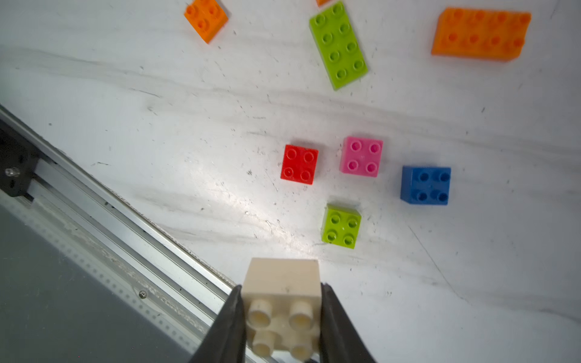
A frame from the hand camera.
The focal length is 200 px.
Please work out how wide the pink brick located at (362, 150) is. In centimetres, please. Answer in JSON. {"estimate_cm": 3.4}
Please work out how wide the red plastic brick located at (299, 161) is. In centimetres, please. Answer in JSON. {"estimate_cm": 3.2}
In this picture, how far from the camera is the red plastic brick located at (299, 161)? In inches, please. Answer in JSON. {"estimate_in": 7.7}
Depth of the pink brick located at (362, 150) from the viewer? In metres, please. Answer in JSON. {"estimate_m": 0.184}
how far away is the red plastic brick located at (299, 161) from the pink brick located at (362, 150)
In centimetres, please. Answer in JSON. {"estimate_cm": 5.7}
